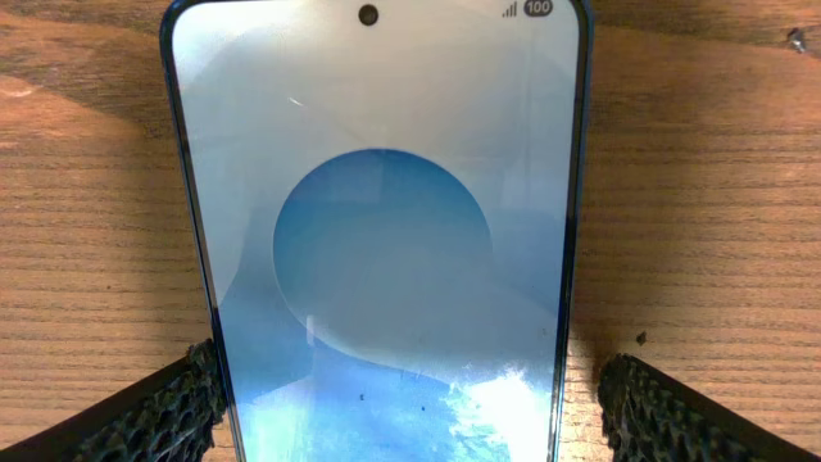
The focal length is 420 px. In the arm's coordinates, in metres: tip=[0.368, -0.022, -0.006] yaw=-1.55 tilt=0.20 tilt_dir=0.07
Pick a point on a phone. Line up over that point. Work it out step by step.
Phone: pixel (380, 116)
Spot straight below the gripper: (409, 378)
Error right in the picture ≈ -0.006 m
Error up in the picture ≈ 0.058 m
Picture right, in the arm's axes = (cos(yaw), sin(yaw)) = (cos(-1.55), sin(-1.55)) = (0.021, -1.000)
Picture up, in the arm's axes = (-sin(yaw), cos(yaw)) = (1.000, 0.021)
Move = error right × picture right + error up × picture up = -0.006 × (0.021, -1.000) + 0.058 × (1.000, 0.021) = (0.058, 0.007) m
Goal = tip + move = (0.368, -0.022) + (0.058, 0.007) = (0.426, -0.015) m
Distance to move = √(0.058² + 0.007²) = 0.058 m
Already lined up (within 0.02 m)? 0.058 ≥ 0.02, so no
